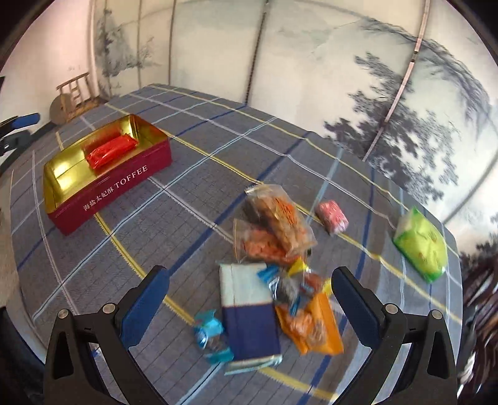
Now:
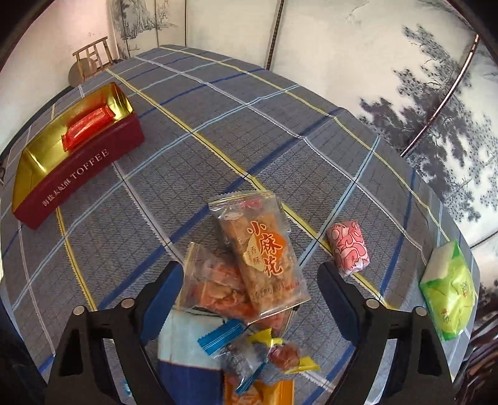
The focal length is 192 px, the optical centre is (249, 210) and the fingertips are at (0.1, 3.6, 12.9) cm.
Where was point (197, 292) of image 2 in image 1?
[247, 246]
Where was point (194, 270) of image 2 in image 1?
[242, 234]
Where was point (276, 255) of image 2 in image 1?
[291, 215]
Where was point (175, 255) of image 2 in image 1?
[221, 232]
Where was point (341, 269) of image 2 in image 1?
[330, 229]
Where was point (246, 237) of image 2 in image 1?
[273, 205]
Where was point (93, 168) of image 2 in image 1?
[133, 180]
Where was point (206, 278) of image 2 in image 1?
[250, 237]
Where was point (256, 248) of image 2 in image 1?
[280, 211]
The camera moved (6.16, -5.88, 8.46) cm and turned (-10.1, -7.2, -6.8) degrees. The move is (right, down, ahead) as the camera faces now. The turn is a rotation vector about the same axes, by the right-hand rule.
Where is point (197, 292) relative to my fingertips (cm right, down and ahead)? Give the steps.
In image 1: (247, 246)
Lens distortion: too large to triangulate
Depth by eye ≈ 13.6 cm
Right of the camera ≈ -4.1 cm
Down from the camera ≈ 6.3 cm
Offset = (right, down, depth) - fingertips = (-4.1, 6.3, 13.6) - (0.1, 3.6, 12.9) = (-4.2, 2.7, 0.7) cm
Between the fingers? no
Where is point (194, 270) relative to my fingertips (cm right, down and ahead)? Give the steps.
In image 1: (242, 234)
Lens distortion: small
With the camera's turn undone = (242, 234) rotated by (10.1, 7.2, 6.8) degrees = (265, 201)
Disparity in x = 265 - 194 = 71 px
Pixels from centre = 265 - 249 = 16 px
Depth = (focal length × move right - pixels from centre × move ahead) / disparity = (192 × 6.16 - 16 × 8.46) / 71 = (1182.72 - 135.36) / 71 = 1047.36 / 71 = 14.8 cm
Right of the camera ≈ -4.6 cm
Down from the camera ≈ 5.0 cm
Offset = (right, down, depth) - fingertips = (-4.6, 5.0, 14.8) - (0.1, 3.6, 12.9) = (-4.7, 1.4, 1.9) cm
Between the fingers? maybe
